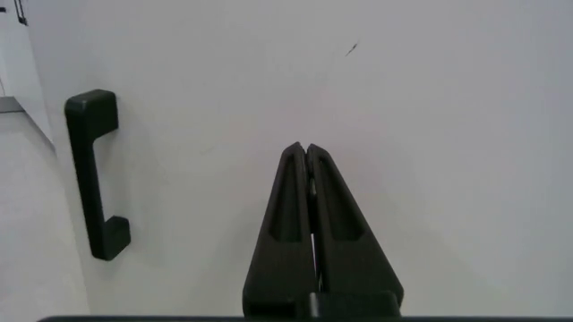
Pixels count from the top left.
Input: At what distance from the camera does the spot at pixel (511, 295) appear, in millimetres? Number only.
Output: 217
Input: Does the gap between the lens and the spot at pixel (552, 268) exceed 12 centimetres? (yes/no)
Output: yes
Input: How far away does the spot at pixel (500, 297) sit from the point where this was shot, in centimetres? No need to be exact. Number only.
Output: 22
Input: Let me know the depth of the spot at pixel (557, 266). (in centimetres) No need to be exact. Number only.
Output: 20
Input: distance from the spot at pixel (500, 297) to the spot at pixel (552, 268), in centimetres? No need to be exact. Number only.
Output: 4
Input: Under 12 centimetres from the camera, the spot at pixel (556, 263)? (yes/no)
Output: no
